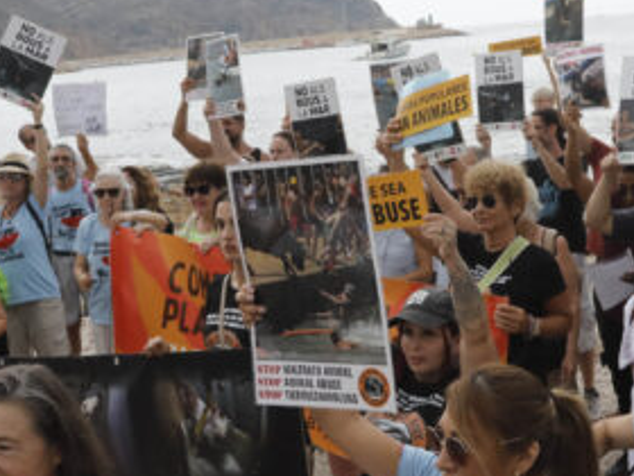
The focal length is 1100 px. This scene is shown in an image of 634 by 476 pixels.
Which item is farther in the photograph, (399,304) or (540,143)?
(540,143)

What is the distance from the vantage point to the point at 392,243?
24.2ft

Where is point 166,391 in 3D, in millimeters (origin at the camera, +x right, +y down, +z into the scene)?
(-692, 714, 5253)

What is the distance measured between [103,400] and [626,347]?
8.11 feet

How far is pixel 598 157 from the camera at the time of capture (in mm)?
9159

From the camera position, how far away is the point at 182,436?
525cm

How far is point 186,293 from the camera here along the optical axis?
6.37 meters

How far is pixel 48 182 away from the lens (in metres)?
9.55

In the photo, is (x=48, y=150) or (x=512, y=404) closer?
(x=512, y=404)

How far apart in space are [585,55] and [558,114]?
1.50 m

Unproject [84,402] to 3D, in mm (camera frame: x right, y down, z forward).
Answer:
(-1087, 778, 5378)

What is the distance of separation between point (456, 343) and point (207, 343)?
85.2 inches

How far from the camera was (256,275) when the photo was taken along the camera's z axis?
396cm

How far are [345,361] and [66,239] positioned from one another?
6.57m

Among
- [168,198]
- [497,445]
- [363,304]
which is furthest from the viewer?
[168,198]

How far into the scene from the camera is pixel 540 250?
17.4ft

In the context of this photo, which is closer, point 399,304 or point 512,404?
point 512,404

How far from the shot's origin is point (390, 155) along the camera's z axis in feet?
20.8

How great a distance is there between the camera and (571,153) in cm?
791

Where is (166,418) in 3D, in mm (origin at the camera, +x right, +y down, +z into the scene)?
(-693, 843, 5267)

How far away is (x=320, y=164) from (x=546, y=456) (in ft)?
4.53

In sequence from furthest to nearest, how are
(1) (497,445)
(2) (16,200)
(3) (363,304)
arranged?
(2) (16,200)
(3) (363,304)
(1) (497,445)

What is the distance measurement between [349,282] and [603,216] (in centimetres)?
371
